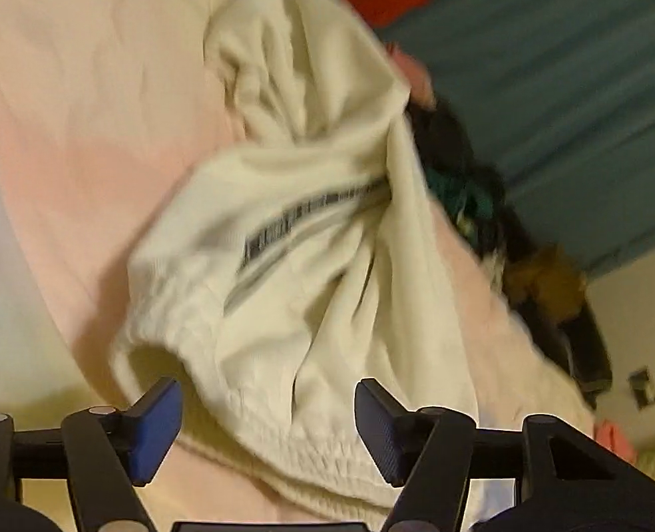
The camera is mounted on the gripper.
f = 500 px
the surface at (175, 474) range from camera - 22 centimetres
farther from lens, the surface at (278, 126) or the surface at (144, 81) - The surface at (278, 126)
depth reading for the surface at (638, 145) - 175 centimetres
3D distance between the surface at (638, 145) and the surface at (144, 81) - 206 centimetres
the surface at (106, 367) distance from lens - 22 centimetres
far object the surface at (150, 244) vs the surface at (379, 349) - The surface at (379, 349)
